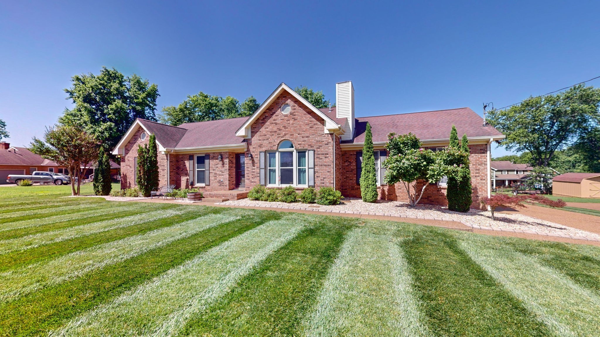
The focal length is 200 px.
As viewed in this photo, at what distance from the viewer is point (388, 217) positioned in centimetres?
771

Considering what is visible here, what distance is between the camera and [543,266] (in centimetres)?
404

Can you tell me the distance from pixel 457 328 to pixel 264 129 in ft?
36.5

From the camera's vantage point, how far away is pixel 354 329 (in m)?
2.32

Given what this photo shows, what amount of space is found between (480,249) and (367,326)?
13.8ft

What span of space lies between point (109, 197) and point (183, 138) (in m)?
6.17

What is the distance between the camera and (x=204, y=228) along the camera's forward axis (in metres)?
6.09

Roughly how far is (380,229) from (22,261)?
8.03 m

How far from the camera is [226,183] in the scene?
1302 centimetres

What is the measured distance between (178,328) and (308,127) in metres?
9.91

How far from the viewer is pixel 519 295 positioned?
120 inches

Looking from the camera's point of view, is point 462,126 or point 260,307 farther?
point 462,126

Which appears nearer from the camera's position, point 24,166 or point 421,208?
point 421,208

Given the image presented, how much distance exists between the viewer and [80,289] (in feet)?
9.70

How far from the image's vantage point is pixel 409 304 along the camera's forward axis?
2.78 m

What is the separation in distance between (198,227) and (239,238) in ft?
5.66

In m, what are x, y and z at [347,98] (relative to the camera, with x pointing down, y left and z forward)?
(-4.43, -2.97, 12.80)

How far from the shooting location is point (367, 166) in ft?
35.5

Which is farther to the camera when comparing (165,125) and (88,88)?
(88,88)

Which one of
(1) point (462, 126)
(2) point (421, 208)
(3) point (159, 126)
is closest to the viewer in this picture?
(2) point (421, 208)

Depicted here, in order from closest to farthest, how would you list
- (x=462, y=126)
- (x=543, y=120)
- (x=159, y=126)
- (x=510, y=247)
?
1. (x=510, y=247)
2. (x=462, y=126)
3. (x=159, y=126)
4. (x=543, y=120)

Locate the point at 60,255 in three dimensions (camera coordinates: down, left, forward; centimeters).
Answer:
(176, 484, 410)

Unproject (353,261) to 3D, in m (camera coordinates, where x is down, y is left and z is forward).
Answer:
(1.87, -1.09, 4.09)
